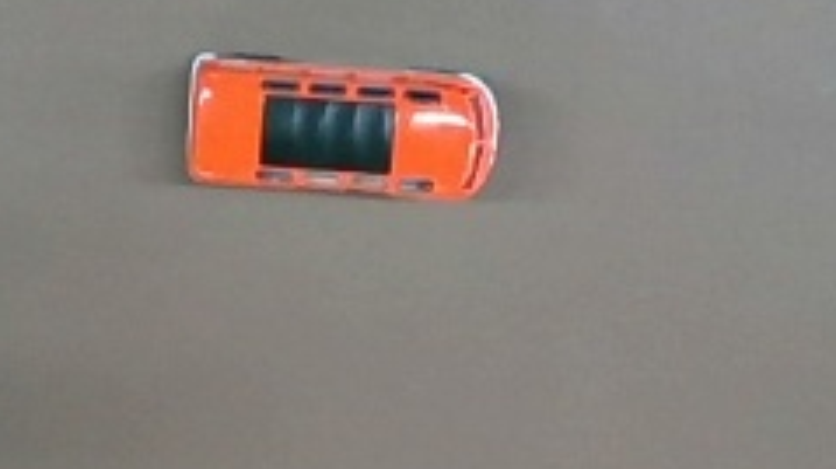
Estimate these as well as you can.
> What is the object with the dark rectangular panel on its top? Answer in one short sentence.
It is a toy vehicle that looks like a bus or van.
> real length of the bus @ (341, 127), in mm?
119
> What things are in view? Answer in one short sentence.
There is a toy bus or van on a plain surface.
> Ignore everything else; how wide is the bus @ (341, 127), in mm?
47
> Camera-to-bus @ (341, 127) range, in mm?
511
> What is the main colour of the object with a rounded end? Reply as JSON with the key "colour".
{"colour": "orange"}
